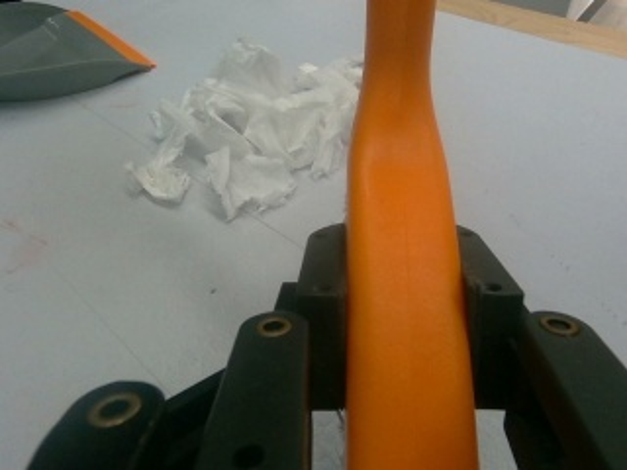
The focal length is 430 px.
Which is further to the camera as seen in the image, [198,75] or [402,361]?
[198,75]

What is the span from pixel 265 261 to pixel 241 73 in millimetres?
131

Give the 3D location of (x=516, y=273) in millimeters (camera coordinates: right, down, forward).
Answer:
(101, 19, 203)

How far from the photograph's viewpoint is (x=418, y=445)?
0.067 metres

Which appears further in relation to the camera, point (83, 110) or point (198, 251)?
point (83, 110)

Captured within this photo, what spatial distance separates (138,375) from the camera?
0.637 ft

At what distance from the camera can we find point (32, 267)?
243mm

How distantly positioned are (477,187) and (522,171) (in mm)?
33

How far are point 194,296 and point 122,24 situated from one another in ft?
1.187

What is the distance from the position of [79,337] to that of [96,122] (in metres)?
0.187

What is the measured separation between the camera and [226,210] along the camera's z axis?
0.810ft

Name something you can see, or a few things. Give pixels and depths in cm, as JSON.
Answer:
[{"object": "dustpan", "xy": [26, 53], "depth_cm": 42.2}, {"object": "scraps", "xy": [251, 138], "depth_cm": 26.8}]

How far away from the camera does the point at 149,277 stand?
230mm

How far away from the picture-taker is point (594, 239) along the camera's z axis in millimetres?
211

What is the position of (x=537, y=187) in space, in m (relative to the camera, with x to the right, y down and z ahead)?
(0.132, -0.028, 0.240)

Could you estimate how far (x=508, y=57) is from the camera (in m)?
0.340

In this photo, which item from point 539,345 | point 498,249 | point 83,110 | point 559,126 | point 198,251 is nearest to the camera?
point 539,345

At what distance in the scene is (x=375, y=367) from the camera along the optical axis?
0.073 m
